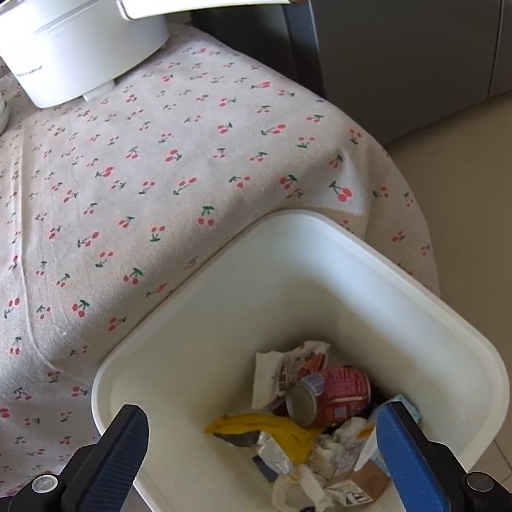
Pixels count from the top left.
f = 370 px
distance from camera to the banana peel? Don't use digits.
Answer: thirty-six centimetres
how big is the red can lengthwise
Don't use digits.
Answer: ten centimetres
Between the white bin and the red can, which is further from where the shot was taken?
Answer: the red can
